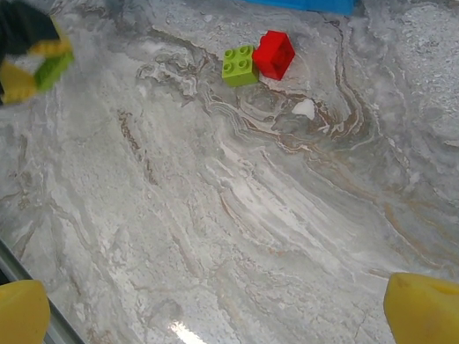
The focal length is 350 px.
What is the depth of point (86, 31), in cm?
51.9
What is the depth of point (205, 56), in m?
0.38
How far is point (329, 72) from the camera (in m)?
0.31
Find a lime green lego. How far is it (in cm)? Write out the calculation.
Pixel: (240, 72)
Edge pixels: (235, 49), (242, 84)
Size in pixels = sqrt((242 - 235)**2 + (84 - 49)**2) = 36 px
Real size ~ 3.6 cm
Depth = focal length * real size / size in pixels = 350 * 3.6 / 36 = 35.0 cm
